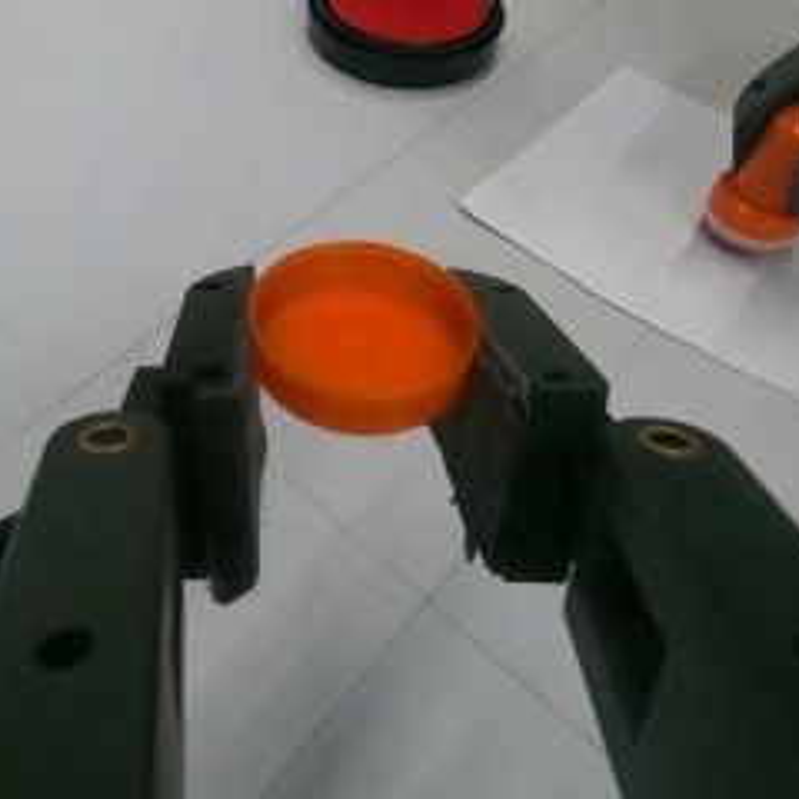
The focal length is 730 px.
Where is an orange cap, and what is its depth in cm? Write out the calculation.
Position in the image: (364, 324)
Endpoints: (254, 337), (477, 337)
Apparent size = 477 - 254 = 223 px
Real size: about 2.6 cm
Distance = focal length * real size / apparent size = 730 * 2.6 / 223 = 8.5 cm
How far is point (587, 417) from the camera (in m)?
0.08
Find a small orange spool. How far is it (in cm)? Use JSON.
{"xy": [747, 218], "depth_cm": 19.5}
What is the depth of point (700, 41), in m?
0.27
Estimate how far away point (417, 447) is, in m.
0.17
